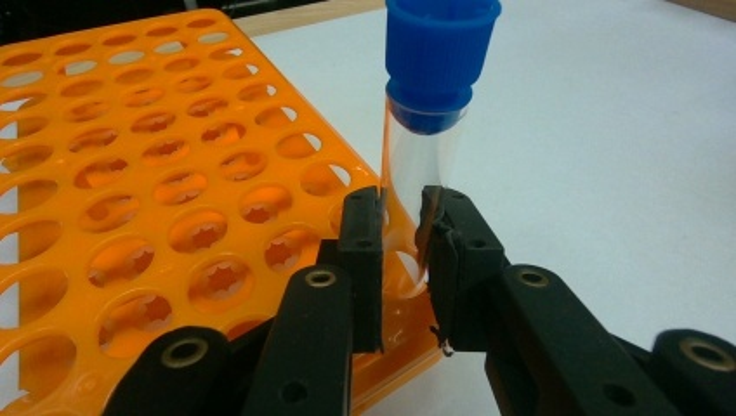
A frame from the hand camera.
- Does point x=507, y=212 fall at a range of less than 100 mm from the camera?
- no
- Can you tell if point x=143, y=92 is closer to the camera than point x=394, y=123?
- no
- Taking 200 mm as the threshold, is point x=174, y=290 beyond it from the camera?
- no
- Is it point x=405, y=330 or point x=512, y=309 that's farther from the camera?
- point x=405, y=330
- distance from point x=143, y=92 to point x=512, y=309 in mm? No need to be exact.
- 182 mm
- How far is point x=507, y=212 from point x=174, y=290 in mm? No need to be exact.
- 151 mm
